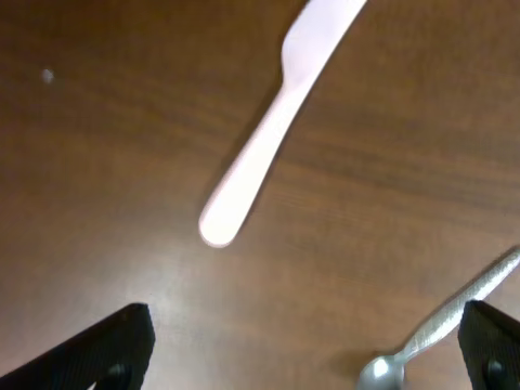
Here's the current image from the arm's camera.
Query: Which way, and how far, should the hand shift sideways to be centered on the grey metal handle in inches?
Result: Right 2.9 in.
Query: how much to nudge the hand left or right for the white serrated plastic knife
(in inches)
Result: Right 0.4 in.
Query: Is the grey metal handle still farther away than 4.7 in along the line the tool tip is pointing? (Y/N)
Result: N.
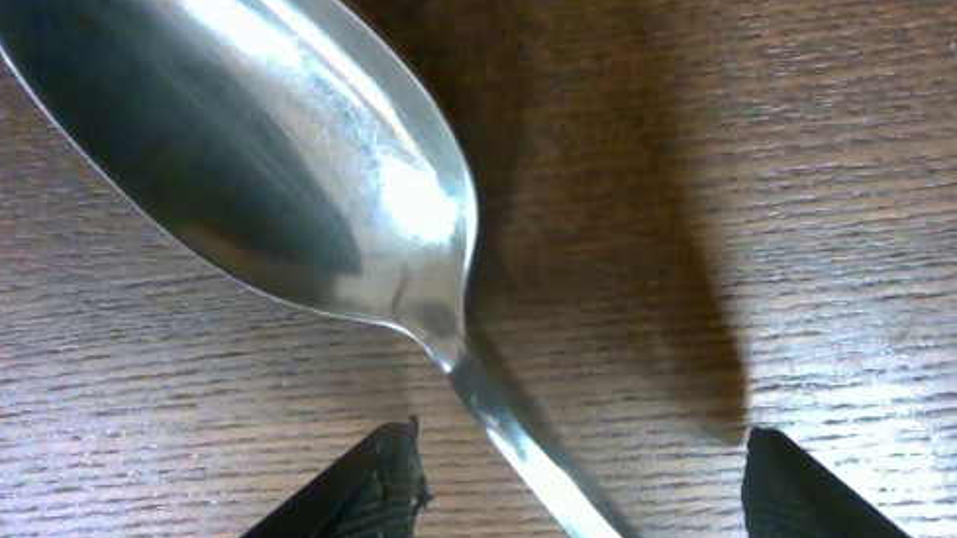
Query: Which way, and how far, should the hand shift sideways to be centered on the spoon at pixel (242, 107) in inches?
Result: Left 1.6 in.
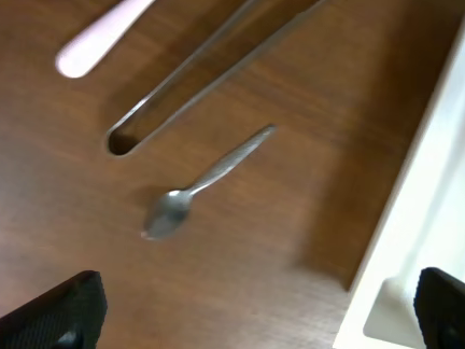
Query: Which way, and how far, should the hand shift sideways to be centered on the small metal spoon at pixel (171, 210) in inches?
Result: Left 2.9 in.
